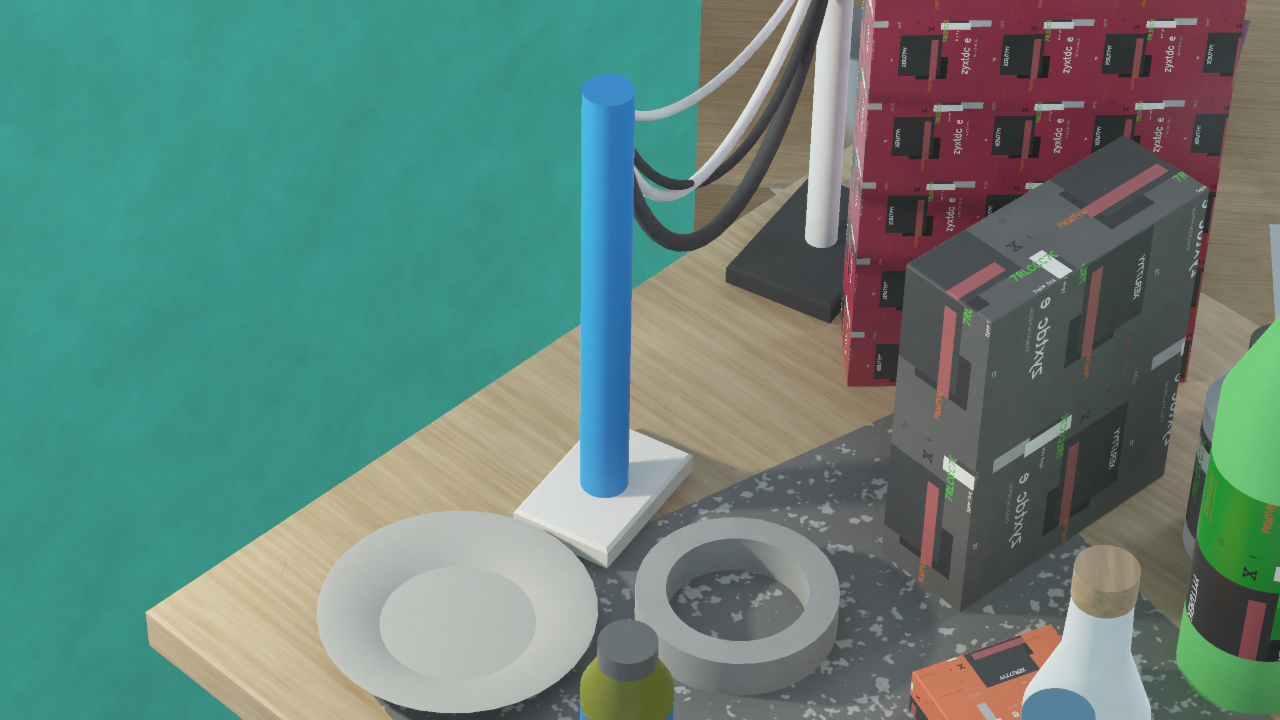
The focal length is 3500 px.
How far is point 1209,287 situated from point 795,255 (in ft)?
3.321

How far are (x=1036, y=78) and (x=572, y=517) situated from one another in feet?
1.128

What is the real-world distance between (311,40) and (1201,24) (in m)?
0.518

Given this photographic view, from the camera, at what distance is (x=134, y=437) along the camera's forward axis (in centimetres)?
207.9

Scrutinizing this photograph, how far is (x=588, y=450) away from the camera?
189.3 centimetres

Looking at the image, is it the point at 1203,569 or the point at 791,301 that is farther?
the point at 791,301

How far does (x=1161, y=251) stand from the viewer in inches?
71.49

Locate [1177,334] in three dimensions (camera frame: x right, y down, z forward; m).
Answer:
(0.288, -0.014, 1.876)

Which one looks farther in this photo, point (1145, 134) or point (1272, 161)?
point (1272, 161)

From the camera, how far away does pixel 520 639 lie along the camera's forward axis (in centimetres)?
184.7

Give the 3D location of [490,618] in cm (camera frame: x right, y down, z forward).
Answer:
(-7.9, 13.7, 185.8)

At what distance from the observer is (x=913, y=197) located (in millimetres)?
1913

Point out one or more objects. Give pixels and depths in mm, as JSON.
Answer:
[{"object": "bottle", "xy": [627, 676], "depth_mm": 1707}, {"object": "plate", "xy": [457, 611], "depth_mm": 1862}]

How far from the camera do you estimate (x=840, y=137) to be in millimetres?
2021

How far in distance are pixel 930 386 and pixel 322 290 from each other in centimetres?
49.2

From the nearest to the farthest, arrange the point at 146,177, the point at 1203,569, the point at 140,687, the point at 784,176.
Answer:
the point at 1203,569, the point at 146,177, the point at 140,687, the point at 784,176

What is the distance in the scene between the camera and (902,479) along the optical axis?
185.7 centimetres

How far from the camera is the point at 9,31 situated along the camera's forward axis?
1.835 meters
